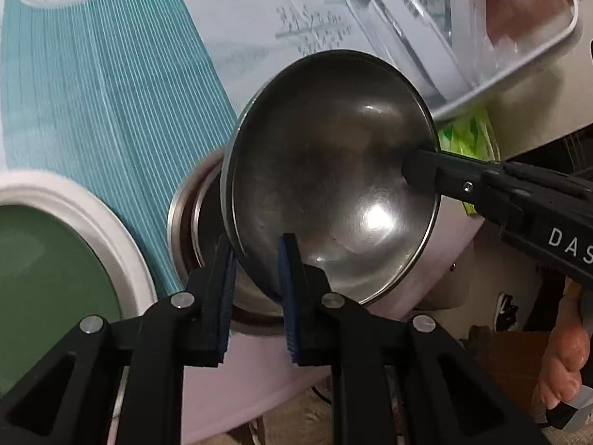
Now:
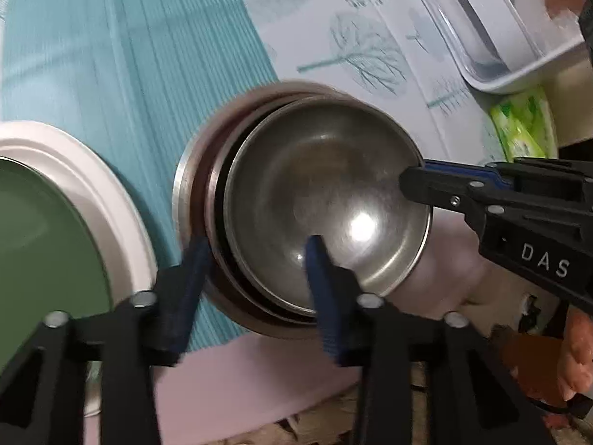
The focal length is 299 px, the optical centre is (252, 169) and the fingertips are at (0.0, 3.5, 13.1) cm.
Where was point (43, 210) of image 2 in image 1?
[57, 247]
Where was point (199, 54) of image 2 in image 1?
[177, 112]
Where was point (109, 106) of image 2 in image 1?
[105, 157]
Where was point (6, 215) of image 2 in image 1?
[24, 251]
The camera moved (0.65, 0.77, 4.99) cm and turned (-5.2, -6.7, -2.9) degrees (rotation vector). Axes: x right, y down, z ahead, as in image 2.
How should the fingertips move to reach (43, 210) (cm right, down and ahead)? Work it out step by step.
In image 1: (57, 247)
Lens distortion: significant, but it mostly cancels in the depth
Without the rotation = (57, 247) rotated by (5.2, 6.7, 2.9) degrees = (104, 206)
Shift in x = 104 - 43 = 61 px
Pixels from centre = 104 - 252 = -148 px
Depth = (focal length * move right - pixels from centre * move ahead) / shift = (299 * 0.65 - (-148) * 4.99) / 61 = (194.35 - (-738.52)) / 61 = 932.87 / 61 = 15.3 cm
Right of the camera ≈ -13.2 cm
Down from the camera ≈ 2.6 cm
Offset = (right, down, depth) - fingertips = (-13.2, 2.6, 15.3) - (0.0, 3.5, 13.1) = (-13.2, -0.9, 2.2) cm
Between the fingers? no
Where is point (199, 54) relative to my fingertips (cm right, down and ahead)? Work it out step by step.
In image 1: (177, 112)
Lens distortion: too large to triangulate
Estimated depth ≈ 21.9 cm
Right of the camera ≈ -4.2 cm
Down from the camera ≈ -9.0 cm
Offset = (right, down, depth) - fingertips = (-4.2, -9.0, 21.9) - (0.0, 3.5, 13.1) = (-4.2, -12.5, 8.8) cm
Between the fingers? no
